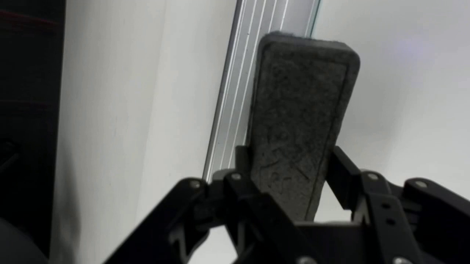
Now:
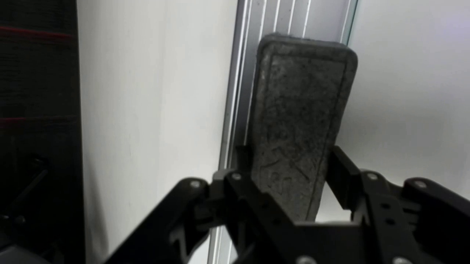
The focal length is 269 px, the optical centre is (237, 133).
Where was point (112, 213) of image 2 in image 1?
[89, 195]
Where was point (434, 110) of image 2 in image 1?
[368, 85]
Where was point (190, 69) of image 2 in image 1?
[186, 54]
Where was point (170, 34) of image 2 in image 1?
[170, 24]
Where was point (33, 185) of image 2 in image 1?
[1, 170]
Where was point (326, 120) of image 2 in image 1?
moved
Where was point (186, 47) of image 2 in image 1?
[185, 35]
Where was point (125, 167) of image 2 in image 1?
[110, 147]
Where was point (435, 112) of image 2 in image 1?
[369, 86]
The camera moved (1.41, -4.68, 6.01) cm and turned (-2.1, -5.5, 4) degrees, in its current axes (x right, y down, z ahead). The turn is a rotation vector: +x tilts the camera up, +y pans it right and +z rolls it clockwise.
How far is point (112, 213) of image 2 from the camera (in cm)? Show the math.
Same point in image 1: (89, 195)
Lens distortion: small
Corrected for the turn = (89, 195) rotated by (2.1, 5.5, -4) degrees = (126, 191)
Shift in y = 191 - 213 = -22 px
Pixels from centre = 191 - 133 = 58 px
Depth = (focal length * move down - pixels from centre * move ahead) / shift = (269 * (-4.68) - 58 * 6.01) / (-22) = (-1258.92 - 348.58) / (-22) = -1607.5 / (-22) = 73.1 cm
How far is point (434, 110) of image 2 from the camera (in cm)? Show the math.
Same point in image 1: (368, 85)
Lens distortion: small
Corrected for the turn = (368, 85) rotated by (2.1, 5.5, -4) degrees = (399, 61)
Shift in y = 61 - 110 = -49 px
Pixels from centre = 61 - 133 = -72 px
Depth = (focal length * move down - pixels from centre * move ahead) / shift = (269 * (-4.68) - (-72) * 6.01) / (-49) = (-1258.92 - (-432.72)) / (-49) = -826.2 / (-49) = 16.9 cm
